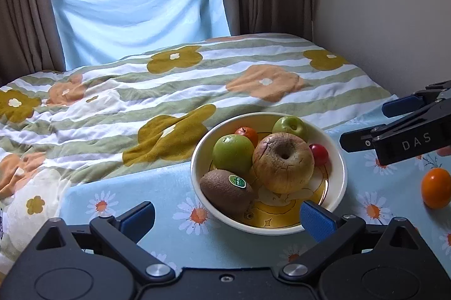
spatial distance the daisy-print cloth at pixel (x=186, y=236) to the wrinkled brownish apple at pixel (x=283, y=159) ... 5.6in
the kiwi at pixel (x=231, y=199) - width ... 1.6in
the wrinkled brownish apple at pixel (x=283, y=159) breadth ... 2.7in
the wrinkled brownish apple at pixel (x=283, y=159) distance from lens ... 9.9in
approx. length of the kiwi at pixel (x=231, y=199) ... 2.4in
